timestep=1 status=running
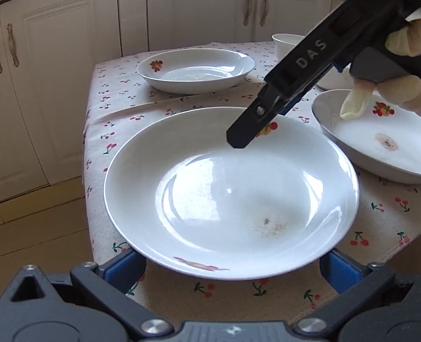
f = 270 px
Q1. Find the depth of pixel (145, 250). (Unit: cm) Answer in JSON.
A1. {"estimate_cm": 12.9}

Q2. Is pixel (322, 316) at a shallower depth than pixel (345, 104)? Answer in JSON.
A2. {"estimate": true}

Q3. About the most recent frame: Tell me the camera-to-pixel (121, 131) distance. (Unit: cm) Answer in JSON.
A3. {"estimate_cm": 28.1}

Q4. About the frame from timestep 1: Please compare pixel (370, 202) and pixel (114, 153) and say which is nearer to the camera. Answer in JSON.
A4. {"estimate": "pixel (370, 202)"}

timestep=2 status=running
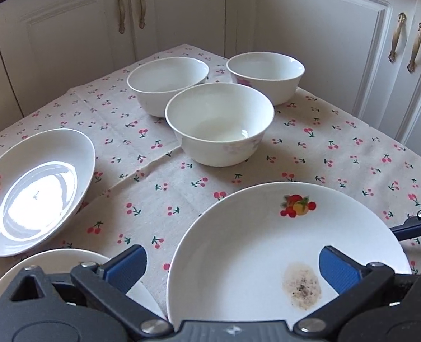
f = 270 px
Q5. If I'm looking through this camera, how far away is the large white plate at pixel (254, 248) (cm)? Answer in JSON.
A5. {"estimate_cm": 20.3}

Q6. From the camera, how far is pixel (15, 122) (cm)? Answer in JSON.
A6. {"estimate_cm": 55.8}

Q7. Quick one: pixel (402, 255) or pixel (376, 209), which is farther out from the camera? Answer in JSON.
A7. {"estimate": "pixel (376, 209)"}

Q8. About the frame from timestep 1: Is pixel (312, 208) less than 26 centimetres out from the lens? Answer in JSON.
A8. {"estimate": true}

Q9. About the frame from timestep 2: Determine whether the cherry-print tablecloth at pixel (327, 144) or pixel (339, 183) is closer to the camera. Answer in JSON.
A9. {"estimate": "pixel (339, 183)"}

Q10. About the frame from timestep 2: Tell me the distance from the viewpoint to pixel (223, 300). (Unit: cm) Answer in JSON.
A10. {"estimate_cm": 17.7}

